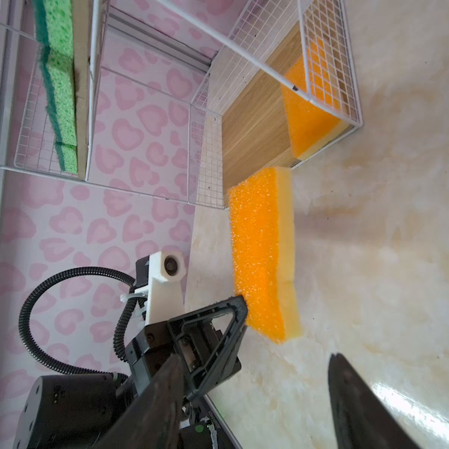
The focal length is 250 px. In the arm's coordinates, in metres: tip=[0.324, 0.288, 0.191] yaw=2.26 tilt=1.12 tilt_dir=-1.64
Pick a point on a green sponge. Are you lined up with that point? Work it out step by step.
Green sponge: pixel (52, 17)
Where the gripper would land, going straight down: (447, 322)
Offset right in the image ≈ -0.085 m
Offset up in the image ≈ 0.178 m
Image right, in the arm's axes = (cos(yaw), sin(yaw)) = (cos(2.26), sin(2.26)) = (-0.636, 0.772)
Image up, in the arm's axes = (-sin(yaw), cos(yaw)) = (-0.772, -0.636)
Move = offset right * image right + offset up * image up = -0.085 * (-0.636, 0.772) + 0.178 * (-0.772, -0.636) = (-0.083, -0.179) m
New position = tip + move = (0.324, 0.288) + (-0.083, -0.179) = (0.241, 0.109) m
Length of the move = sqrt((-0.083)^2 + (-0.179)^2) = 0.197 m
Lined up (within 0.02 m)? 0.197 >= 0.02, so no
